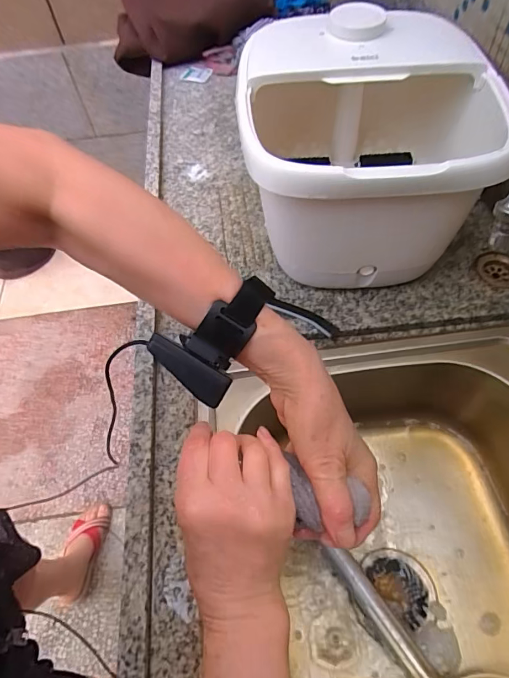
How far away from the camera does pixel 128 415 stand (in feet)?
4.660

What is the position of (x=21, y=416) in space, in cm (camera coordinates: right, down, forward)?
(-75.5, 25.0, 144.1)

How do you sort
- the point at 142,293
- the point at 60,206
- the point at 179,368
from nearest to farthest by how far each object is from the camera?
the point at 60,206, the point at 142,293, the point at 179,368

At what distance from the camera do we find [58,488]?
131.5 centimetres

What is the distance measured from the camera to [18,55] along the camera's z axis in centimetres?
145.1

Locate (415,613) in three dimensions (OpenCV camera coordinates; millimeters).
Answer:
(206, 350, 567)

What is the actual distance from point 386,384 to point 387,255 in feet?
0.705

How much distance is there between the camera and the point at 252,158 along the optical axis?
45.6cm

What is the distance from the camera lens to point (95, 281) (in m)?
1.796

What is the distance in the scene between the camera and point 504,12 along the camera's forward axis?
0.621 metres

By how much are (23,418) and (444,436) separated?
1295 mm

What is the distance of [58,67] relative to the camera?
4.886ft

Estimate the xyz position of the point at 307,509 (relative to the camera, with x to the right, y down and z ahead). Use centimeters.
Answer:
(4.0, 12.6, 32.7)

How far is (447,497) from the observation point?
642 mm

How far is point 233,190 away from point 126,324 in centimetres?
96.9

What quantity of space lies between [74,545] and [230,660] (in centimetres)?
102.1

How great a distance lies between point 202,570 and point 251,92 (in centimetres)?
53.0

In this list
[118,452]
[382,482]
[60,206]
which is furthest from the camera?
[118,452]

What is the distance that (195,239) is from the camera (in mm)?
296

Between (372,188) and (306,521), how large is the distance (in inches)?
12.66

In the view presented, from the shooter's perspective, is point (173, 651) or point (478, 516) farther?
point (478, 516)

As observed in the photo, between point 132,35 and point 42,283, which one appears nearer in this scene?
point 132,35

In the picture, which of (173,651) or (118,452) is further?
(118,452)
